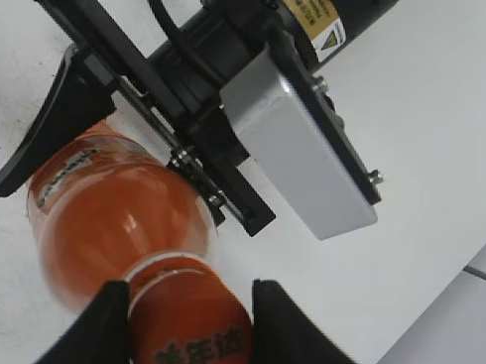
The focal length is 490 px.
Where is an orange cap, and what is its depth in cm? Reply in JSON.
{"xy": [189, 326], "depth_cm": 11.3}
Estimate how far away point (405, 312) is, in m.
0.496
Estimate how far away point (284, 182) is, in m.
0.180
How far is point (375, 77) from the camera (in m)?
0.413
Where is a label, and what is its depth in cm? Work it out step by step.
Position in the image: (81, 159)
Edges: (37, 198), (92, 149)
Span in the image = √((92 − 37)² + (198 − 149)²) = 74 px
Physical span ≈ 3.2 cm
Depth = focal length × physical span / span in the image = 490 × 3.2 / 74 = 21.2 cm
